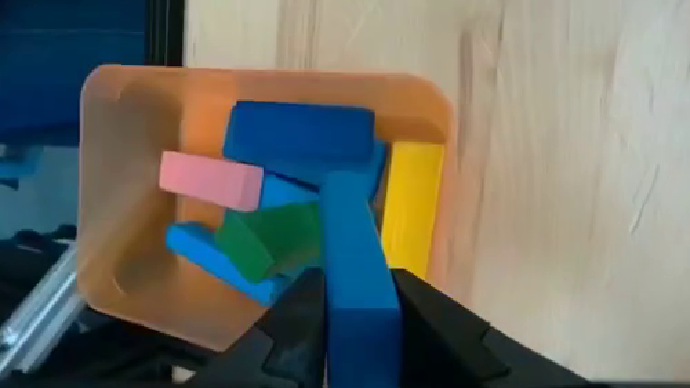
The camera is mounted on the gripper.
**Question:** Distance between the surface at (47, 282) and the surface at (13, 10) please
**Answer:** approximately 0.603 metres

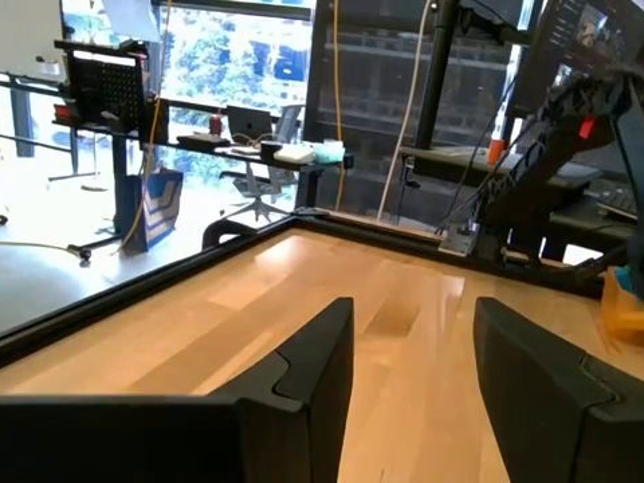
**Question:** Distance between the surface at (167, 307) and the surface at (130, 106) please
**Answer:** approximately 2.172 metres

